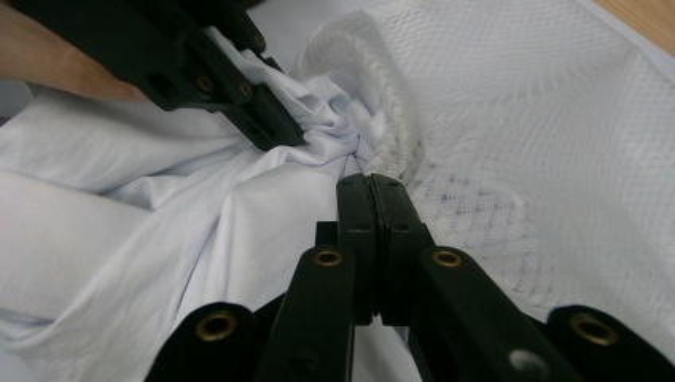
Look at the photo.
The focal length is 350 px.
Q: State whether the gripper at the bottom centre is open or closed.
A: The gripper at the bottom centre is closed.
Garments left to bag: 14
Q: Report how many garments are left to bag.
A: There are 14 garments left to bag.
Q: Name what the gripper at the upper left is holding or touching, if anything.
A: It is gripping a bunched-up piece of white fabric.
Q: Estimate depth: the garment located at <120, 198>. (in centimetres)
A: 20 centimetres.
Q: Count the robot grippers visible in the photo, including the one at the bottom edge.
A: Two grippers
